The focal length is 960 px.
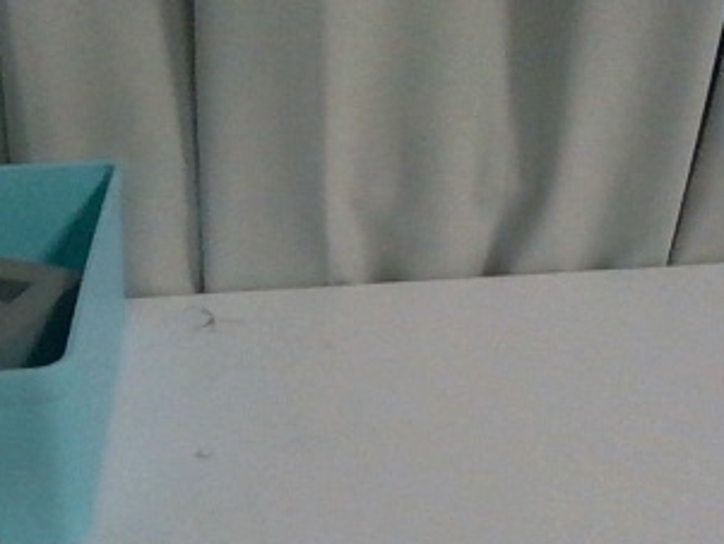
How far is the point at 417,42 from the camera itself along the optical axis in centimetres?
58.5

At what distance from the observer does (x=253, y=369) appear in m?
0.56

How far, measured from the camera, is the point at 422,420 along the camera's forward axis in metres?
0.52

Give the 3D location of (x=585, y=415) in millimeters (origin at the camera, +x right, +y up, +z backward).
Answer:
(121, -79, -530)

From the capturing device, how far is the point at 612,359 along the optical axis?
58.0 cm

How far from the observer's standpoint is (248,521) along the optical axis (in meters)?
0.45

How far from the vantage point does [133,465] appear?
1.580 ft

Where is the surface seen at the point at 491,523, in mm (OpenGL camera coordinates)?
(61, -119, -450)

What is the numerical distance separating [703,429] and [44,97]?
1.361 feet

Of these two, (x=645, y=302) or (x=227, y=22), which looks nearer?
(x=227, y=22)

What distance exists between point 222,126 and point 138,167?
6.2cm

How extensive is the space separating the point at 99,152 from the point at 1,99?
6.6 cm

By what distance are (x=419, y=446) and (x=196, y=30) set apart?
265 millimetres

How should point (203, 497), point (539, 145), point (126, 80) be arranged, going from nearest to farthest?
1. point (203, 497)
2. point (126, 80)
3. point (539, 145)

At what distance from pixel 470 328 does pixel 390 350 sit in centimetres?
5.7

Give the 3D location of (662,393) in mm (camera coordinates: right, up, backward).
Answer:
(168, -69, -550)

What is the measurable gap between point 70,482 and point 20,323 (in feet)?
0.27

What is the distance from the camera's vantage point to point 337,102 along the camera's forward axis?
0.58 meters

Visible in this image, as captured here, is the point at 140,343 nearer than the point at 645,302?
Yes

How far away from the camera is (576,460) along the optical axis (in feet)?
1.62

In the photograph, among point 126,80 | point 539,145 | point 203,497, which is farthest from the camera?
point 539,145

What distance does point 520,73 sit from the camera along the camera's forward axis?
0.61m

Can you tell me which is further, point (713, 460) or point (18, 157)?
point (18, 157)
